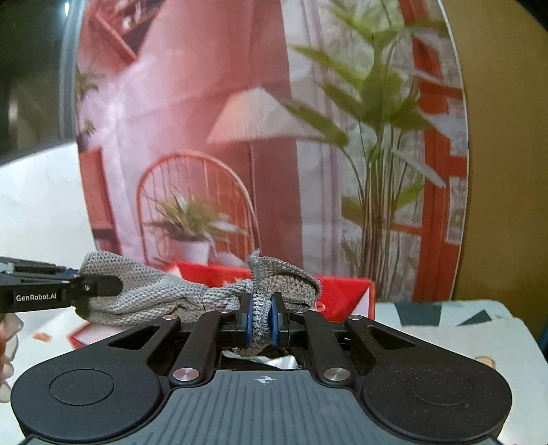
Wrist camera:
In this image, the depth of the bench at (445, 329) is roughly 378mm.
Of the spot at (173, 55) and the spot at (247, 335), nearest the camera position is the spot at (247, 335).
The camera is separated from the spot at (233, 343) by 90mm.
